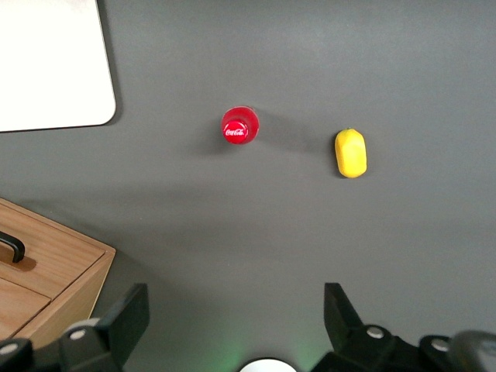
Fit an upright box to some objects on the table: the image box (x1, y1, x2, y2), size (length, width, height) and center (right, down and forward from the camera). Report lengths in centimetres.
- red coca-cola bottle: [221, 106, 259, 144]; [4.8, 4.2, 13.5]; [-0.8, -9.4, 44.1] cm

